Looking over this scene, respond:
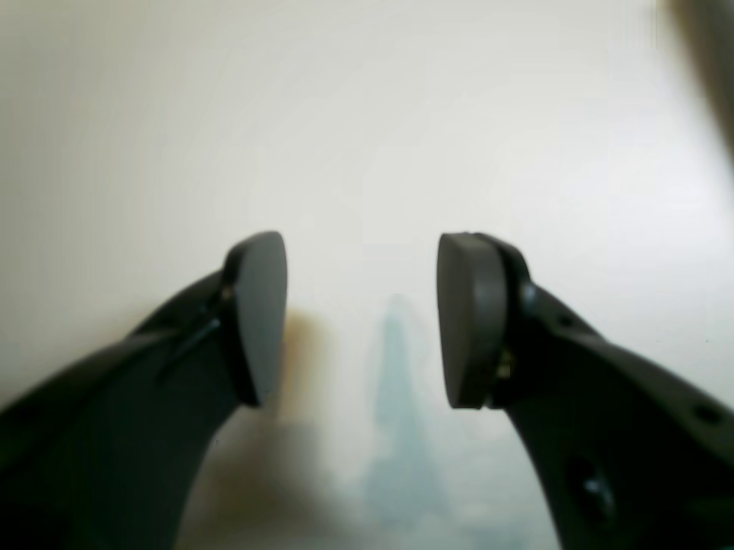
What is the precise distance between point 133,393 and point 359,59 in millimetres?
173

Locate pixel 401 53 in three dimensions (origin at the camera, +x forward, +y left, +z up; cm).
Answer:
(18.6, -1.5, 9.9)

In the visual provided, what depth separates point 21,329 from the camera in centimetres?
21.7

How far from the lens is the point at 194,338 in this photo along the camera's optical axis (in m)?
0.08

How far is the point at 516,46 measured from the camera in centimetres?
17.9

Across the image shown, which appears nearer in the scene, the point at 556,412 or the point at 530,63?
the point at 556,412

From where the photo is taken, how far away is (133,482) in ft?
0.21

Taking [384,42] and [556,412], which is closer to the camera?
[556,412]

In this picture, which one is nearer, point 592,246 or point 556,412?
point 556,412

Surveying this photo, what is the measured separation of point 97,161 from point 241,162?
0.08 meters

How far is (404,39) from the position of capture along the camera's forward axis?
18.7 centimetres

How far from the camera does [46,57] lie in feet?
0.72

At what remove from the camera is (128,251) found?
0.20m

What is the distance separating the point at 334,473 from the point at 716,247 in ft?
0.59

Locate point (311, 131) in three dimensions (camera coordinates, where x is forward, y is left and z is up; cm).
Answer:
(19.0, 2.5, 6.5)

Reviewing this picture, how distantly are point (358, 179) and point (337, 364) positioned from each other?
8.2 cm

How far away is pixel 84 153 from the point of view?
0.21 metres

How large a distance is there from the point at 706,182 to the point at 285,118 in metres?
0.18

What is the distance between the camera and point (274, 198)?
7.56 inches

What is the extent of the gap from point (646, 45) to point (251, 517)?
0.873 ft

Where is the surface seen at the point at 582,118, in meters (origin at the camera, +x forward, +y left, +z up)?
(0.173, -0.090, 0.065)
